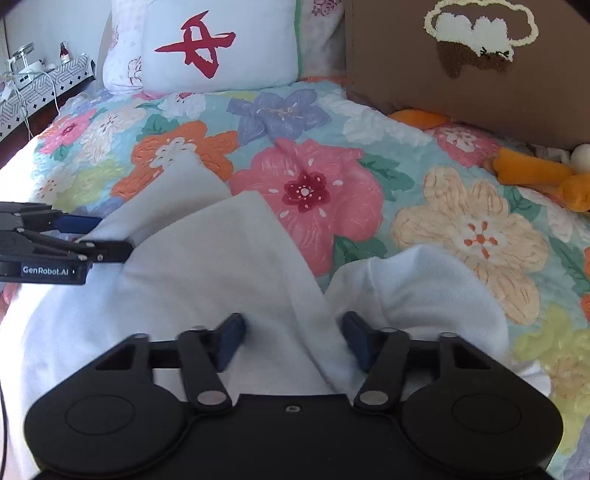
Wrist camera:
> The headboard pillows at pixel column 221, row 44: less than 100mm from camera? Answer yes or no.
no
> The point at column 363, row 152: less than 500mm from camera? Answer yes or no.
yes
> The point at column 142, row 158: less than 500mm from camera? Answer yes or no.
yes
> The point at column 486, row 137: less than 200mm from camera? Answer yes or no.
no
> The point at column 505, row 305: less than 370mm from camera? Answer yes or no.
yes
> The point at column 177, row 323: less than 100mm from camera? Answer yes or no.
no
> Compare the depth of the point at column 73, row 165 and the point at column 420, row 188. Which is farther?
the point at column 73, row 165
